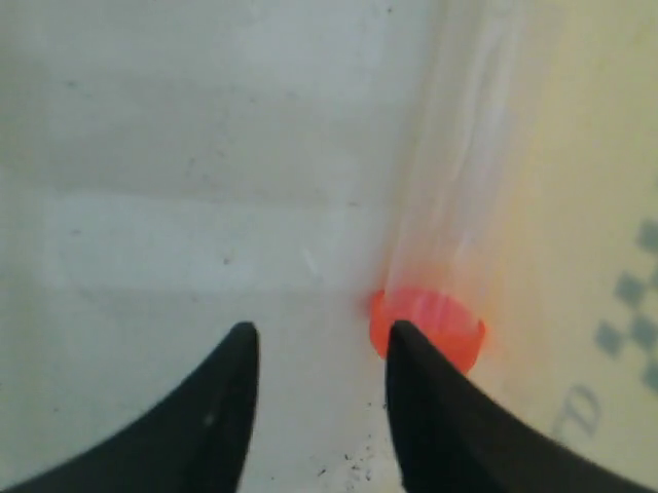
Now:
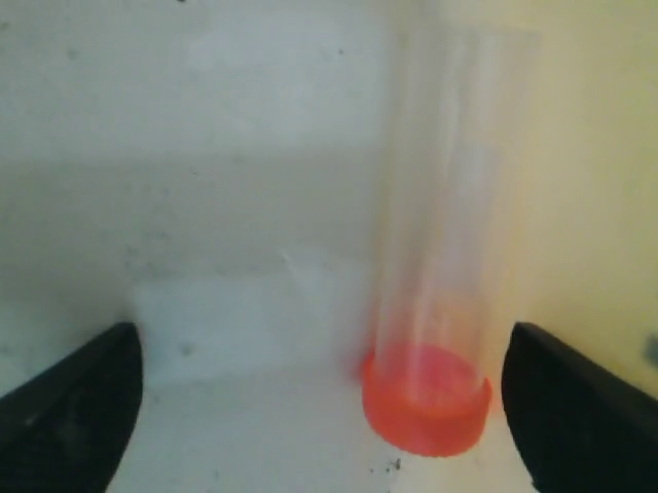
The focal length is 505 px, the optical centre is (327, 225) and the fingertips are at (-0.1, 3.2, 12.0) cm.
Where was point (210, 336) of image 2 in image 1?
[246, 251]
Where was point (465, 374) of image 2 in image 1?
[462, 313]
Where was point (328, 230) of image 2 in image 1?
[357, 173]
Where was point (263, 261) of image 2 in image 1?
[299, 193]
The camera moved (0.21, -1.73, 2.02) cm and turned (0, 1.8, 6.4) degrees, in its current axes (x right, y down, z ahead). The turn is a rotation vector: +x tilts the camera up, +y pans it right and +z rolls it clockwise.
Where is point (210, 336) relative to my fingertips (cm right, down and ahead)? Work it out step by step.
Same point in image 1: (246, 251)
Lens distortion: small
With the camera's turn undone = (246, 251) rotated by (0, -1.8, -6.4) degrees = (233, 261)
Disparity in y = 261 − 336 = -75 px
Pixels from centre = 261 − 225 = 36 px
Depth = (focal length × move down − pixels from centre × move ahead) / disparity = (505 × (-1.73) − 36 × 2.02) / (-75) = (-873.65 − 72.72) / (-75) = -946.37 / (-75) = 12.6 cm
Right of the camera = (x − centre x) × depth / focal length = (210 − 327) × 12.6 / 505 = -2.9 cm
Down from the camera = (y − centre y) × depth / focal length = (336 − 225) × 12.6 / 505 = 2.8 cm
Offset = (right, down, depth) − fingertips = (-2.9, 2.8, 12.6) − (-0.1, 3.2, 12.0) = (-2.8, -0.4, 0.6) cm
Between the fingers? maybe
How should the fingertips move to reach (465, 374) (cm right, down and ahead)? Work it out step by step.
Same point in image 1: (462, 313)
Lens distortion: small
With the camera's turn undone = (462, 313) rotated by (0, -1.8, -6.4) degrees = (454, 298)
Disparity in y = 298 − 374 = -76 px
Pixels from centre = 298 − 225 = 73 px
Depth = (focal length × move down − pixels from centre × move ahead) / disparity = (505 × (-1.73) − 73 × 2.02) / (-76) = (-873.65 − 147.46) / (-76) = -1021.11 / (-76) = 13.4 cm
Right of the camera = (x − centre x) × depth / focal length = (465 − 327) × 13.4 / 505 = 3.7 cm
Down from the camera = (y − centre y) × depth / focal length = (374 − 225) × 13.4 / 505 = 4.0 cm
Offset = (right, down, depth) − fingertips = (3.7, 4.0, 13.4) − (-0.1, 3.2, 12.0) = (3.8, 0.8, 1.4) cm
Between the fingers? maybe
